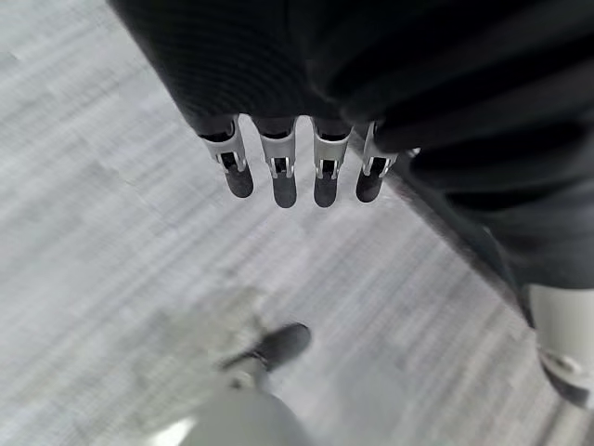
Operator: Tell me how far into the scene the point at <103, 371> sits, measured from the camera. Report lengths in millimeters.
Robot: 491 millimeters
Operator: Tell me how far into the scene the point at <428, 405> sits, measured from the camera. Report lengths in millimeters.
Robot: 553 millimeters
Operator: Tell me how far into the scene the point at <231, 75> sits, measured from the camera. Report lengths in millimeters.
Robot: 75 millimeters
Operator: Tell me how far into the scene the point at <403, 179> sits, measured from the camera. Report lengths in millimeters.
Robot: 668 millimeters
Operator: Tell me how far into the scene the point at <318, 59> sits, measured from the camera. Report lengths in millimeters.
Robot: 62 millimeters
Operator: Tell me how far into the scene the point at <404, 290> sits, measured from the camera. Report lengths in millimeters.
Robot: 602 millimeters
